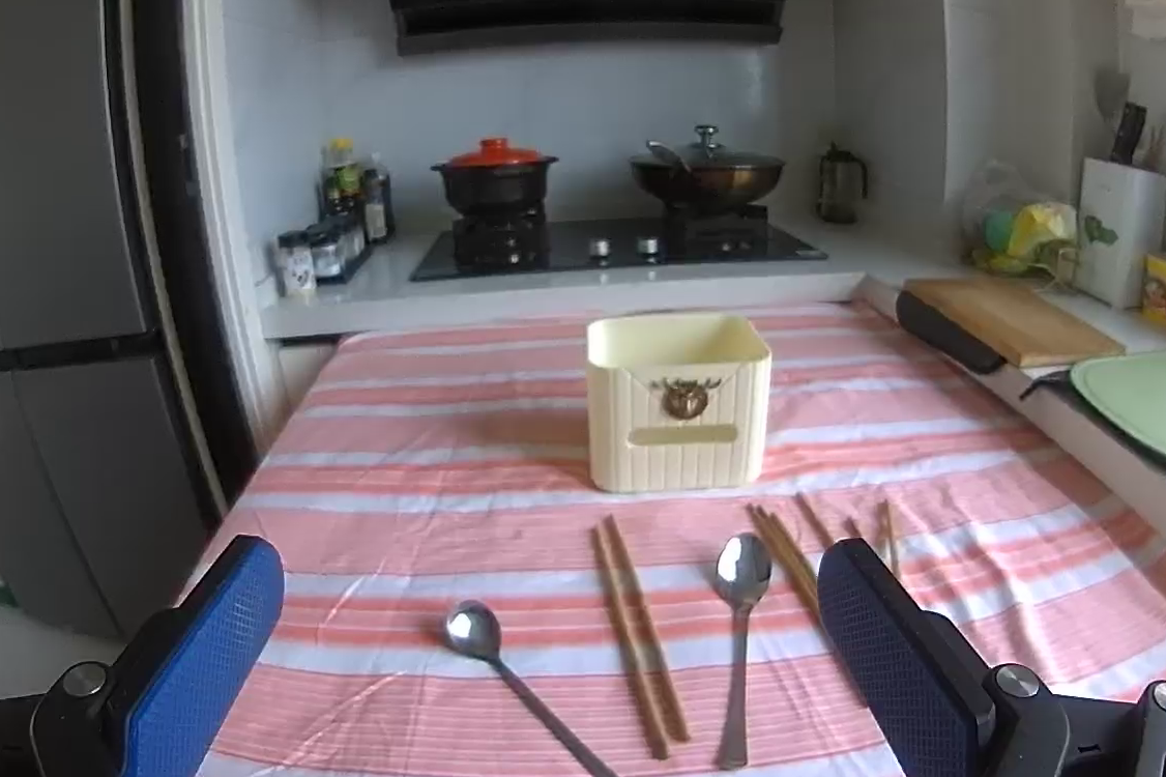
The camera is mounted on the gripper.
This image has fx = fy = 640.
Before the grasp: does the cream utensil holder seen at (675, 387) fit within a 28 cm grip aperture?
yes
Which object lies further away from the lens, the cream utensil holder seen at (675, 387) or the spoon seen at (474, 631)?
the cream utensil holder
